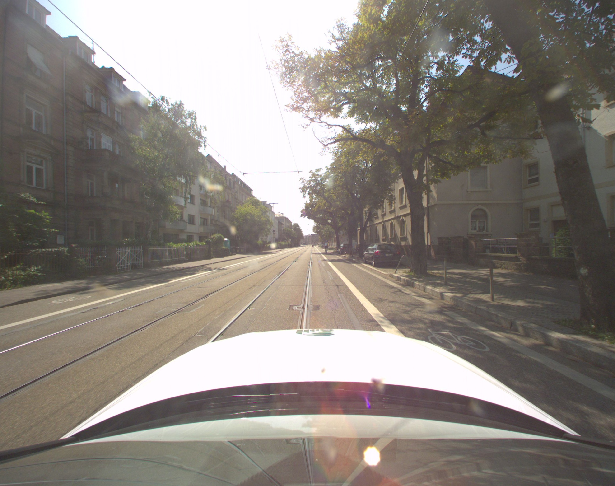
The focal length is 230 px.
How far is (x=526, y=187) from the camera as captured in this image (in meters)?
15.7

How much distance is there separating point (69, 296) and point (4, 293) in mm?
2323

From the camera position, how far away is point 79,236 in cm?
1689

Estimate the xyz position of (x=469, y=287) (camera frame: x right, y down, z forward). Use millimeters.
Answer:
(4794, 1394, 7000)

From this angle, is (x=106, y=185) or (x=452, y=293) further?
(x=106, y=185)

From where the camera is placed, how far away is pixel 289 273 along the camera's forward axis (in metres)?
11.9

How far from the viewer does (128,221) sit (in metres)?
19.5

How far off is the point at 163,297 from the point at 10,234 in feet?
32.2

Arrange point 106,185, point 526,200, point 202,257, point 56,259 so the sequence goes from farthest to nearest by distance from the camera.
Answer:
point 202,257 → point 106,185 → point 526,200 → point 56,259

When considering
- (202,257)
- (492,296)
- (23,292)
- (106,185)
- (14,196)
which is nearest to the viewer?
(492,296)

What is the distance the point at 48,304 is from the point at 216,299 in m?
4.89

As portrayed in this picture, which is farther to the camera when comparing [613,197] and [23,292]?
[613,197]

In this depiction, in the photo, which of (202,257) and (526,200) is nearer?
(526,200)

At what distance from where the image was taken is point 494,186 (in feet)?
52.7

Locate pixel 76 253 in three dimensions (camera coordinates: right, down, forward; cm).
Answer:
(-1104, 57, 1080)

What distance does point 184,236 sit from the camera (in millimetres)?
30903

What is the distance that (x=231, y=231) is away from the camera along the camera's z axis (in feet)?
131

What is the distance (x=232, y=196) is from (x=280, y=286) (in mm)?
45825

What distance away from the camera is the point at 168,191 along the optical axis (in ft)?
62.4

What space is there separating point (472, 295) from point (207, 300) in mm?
7175

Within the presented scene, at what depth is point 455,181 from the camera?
16110mm

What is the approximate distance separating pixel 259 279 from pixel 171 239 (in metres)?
26.0

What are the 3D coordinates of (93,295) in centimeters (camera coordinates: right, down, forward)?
(-713, 175, 752)
